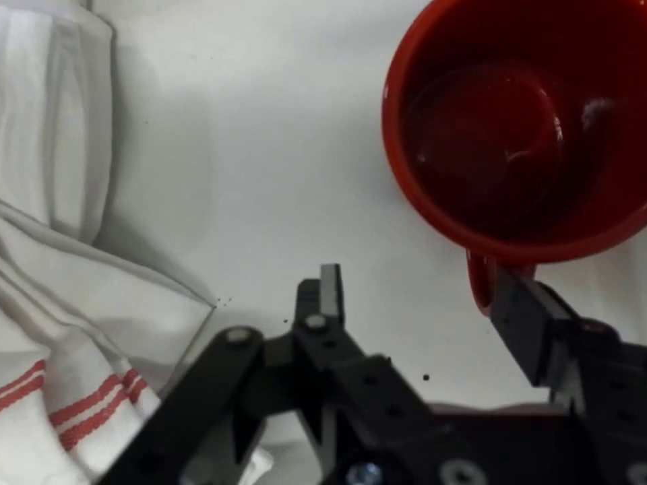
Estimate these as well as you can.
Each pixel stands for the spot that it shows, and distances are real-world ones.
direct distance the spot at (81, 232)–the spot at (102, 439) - 9.7 centimeters
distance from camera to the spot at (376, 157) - 22.8 centimeters
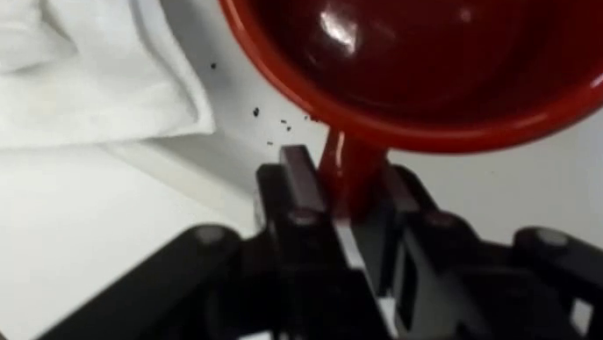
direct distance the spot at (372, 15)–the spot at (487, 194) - 12.0 centimeters
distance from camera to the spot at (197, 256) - 11.4 centimeters
